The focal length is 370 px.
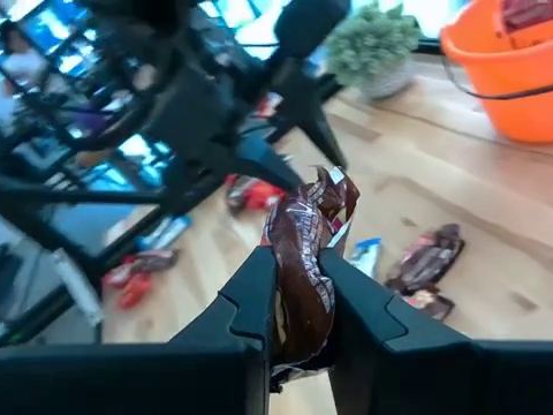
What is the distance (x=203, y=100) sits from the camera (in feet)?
0.73

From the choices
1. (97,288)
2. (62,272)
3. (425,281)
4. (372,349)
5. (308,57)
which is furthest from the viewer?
(97,288)

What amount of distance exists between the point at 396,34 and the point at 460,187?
0.859 feet

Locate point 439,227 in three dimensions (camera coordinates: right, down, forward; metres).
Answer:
(0.166, 0.020, 0.385)

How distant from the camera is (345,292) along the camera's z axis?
0.260 feet

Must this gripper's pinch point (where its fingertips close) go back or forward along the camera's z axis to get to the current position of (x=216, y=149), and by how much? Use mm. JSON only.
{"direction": "forward", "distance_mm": 156}

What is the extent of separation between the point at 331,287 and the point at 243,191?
54.5 centimetres

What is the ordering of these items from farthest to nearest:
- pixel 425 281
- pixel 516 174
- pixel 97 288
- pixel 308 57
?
pixel 97 288, pixel 516 174, pixel 425 281, pixel 308 57

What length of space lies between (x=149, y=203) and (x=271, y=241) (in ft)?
2.11

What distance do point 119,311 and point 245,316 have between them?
621mm

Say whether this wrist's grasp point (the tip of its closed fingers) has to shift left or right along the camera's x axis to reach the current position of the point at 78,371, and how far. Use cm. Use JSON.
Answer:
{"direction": "left", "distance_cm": 2.6}

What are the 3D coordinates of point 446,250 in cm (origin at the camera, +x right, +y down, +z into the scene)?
(16.2, 4.1, 36.1)

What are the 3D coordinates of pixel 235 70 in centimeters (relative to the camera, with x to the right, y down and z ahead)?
(-2.7, -9.0, 24.6)

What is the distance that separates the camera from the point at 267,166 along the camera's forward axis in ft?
0.94

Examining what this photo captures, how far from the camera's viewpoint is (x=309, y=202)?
0.382 ft

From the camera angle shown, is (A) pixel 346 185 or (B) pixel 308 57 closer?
(A) pixel 346 185

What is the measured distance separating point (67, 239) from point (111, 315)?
0.17 metres

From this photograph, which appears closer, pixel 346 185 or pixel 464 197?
pixel 346 185

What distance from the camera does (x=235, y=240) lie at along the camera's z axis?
0.58 m

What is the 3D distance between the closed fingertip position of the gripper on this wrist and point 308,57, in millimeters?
177

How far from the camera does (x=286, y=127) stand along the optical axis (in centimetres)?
74.0

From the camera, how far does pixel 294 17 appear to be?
22.0 cm

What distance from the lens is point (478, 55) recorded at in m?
0.34

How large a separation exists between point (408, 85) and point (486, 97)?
0.888ft

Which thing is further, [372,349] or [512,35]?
[512,35]

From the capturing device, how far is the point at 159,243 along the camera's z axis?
67.8 cm

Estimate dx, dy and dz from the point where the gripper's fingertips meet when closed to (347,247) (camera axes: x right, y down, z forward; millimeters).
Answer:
(77, 30, 345)
